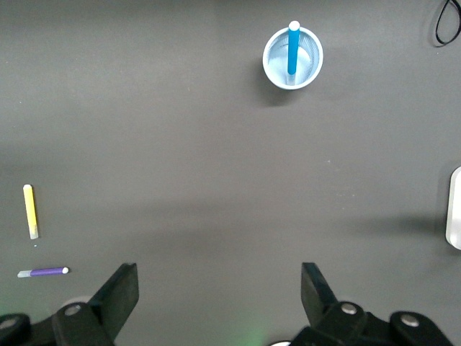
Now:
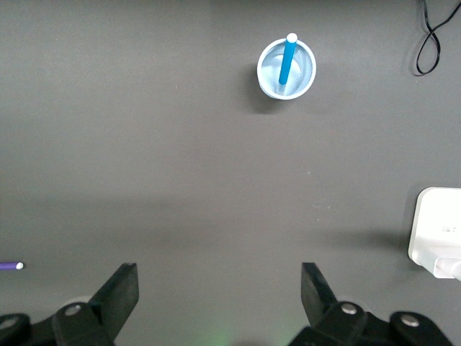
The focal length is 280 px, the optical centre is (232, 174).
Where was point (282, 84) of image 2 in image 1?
[291, 74]
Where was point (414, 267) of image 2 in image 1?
[453, 252]
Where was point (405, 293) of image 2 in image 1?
[447, 280]
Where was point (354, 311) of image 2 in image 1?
on the gripper
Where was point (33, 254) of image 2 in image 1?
[75, 260]
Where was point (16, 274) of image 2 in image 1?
[63, 278]
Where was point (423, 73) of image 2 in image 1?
[444, 43]
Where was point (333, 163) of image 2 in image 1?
[353, 149]
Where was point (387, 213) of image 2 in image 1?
[417, 196]
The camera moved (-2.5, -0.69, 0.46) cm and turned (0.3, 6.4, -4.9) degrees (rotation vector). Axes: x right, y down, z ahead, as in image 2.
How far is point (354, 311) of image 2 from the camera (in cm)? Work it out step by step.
Same point in image 1: it moves with the camera, so can't triangulate
Estimated depth ≈ 10.1 cm
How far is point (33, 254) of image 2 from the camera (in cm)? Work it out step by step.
Same point in image 1: (75, 260)
Lens distortion: small
Corrected for the turn = (75, 260) rotated by (-0.3, -6.4, 4.9) degrees = (23, 252)
Shift in x = 23 - 33 = -10 px
Pixels from centre = 23 - 232 = -209 px
Depth = (focal length * move right - pixels from centre * move ahead) / shift = (280 * (-2.5) - (-209) * 0.46) / (-10) = (-700 - (-96.14)) / (-10) = -603.86 / (-10) = 60.4 cm
